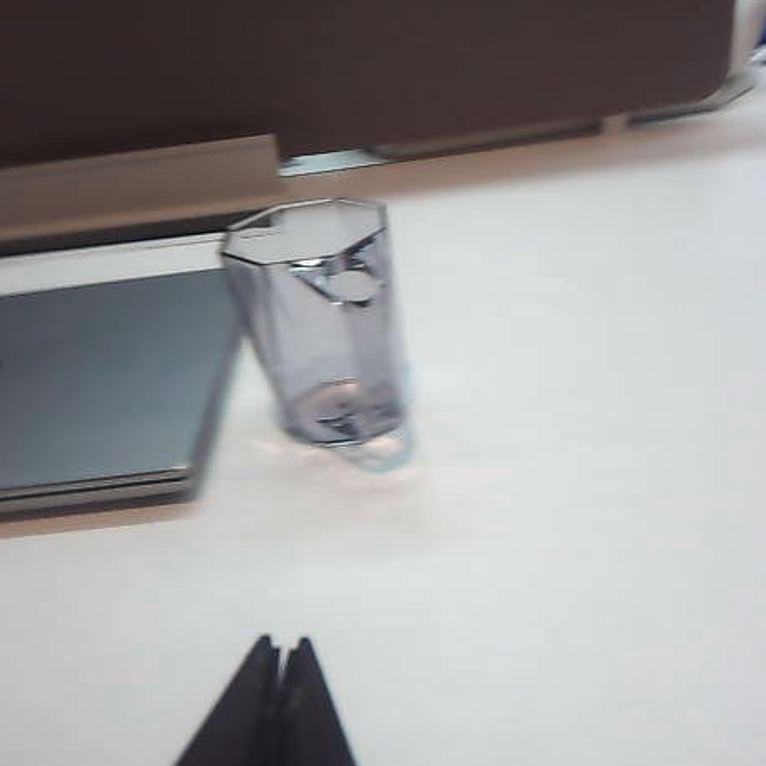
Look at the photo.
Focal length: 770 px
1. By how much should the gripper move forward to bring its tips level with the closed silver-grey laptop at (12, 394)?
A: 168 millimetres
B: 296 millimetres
B
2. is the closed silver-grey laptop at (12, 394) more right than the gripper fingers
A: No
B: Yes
A
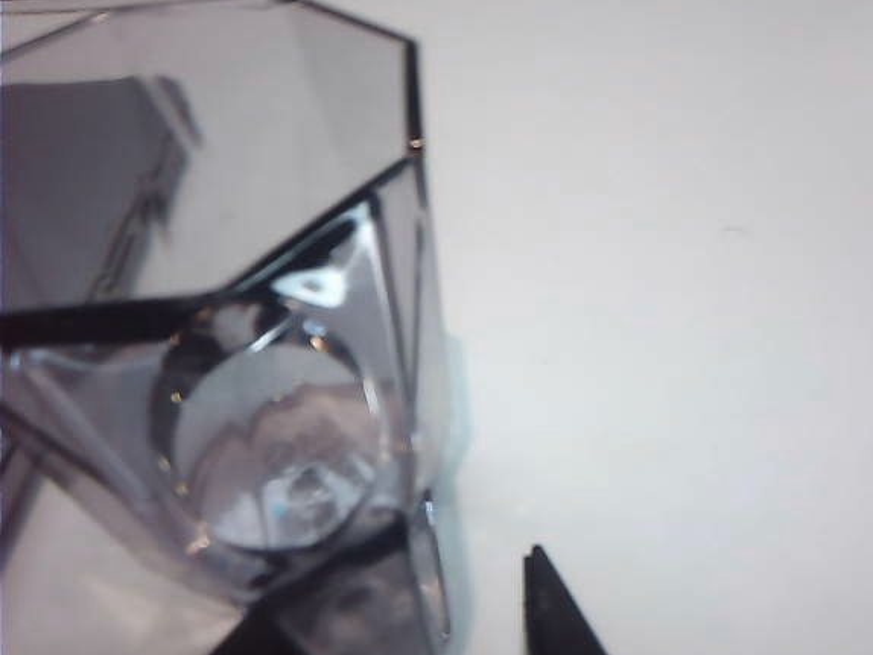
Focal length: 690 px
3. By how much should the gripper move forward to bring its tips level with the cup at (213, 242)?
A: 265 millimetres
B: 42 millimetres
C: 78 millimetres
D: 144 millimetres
D
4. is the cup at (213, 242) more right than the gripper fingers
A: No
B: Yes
A
